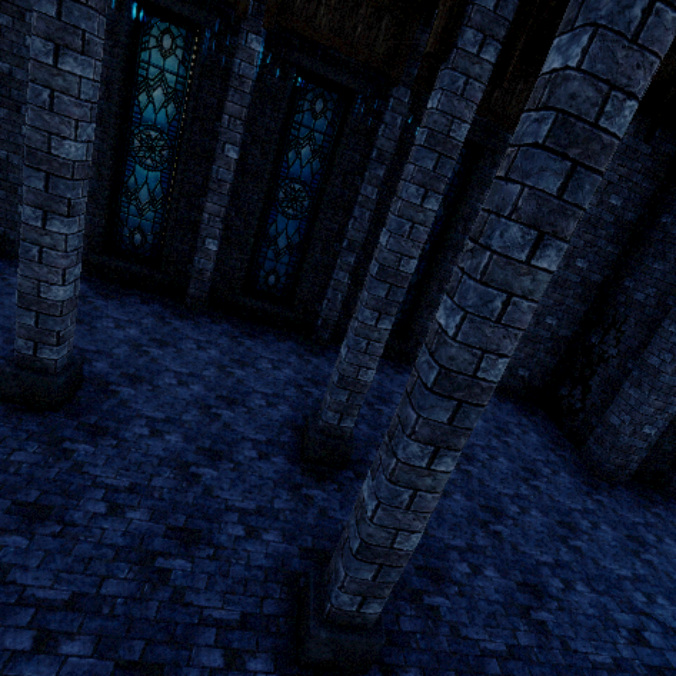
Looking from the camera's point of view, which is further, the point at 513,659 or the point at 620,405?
the point at 620,405

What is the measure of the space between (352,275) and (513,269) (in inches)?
327

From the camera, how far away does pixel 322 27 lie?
9028mm

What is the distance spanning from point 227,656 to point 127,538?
5.41 feet

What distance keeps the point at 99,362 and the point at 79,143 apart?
3.63m

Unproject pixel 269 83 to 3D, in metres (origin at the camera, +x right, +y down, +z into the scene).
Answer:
(-1.30, -4.98, 9.55)

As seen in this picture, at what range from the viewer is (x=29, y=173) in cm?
529

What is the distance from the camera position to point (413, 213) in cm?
567

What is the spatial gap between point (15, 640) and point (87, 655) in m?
0.56

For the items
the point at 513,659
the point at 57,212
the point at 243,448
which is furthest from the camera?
the point at 243,448

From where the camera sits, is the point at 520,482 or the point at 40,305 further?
the point at 520,482

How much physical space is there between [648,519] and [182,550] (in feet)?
28.7

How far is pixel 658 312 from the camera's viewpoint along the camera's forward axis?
949 centimetres

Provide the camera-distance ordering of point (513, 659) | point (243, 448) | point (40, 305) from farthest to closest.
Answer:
1. point (243, 448)
2. point (40, 305)
3. point (513, 659)

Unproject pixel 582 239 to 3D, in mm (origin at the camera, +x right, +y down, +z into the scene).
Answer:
(5910, -2350, 10777)

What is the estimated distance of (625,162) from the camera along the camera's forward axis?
1018 centimetres

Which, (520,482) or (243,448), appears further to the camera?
(520,482)

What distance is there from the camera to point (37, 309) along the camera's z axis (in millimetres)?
5814

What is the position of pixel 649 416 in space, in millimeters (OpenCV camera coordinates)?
(6421, 1622, 8844)

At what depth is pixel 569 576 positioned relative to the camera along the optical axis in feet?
20.4

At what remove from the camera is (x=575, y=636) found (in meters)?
5.23

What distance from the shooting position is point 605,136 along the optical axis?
2576 millimetres

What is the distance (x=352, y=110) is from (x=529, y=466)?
8121 mm
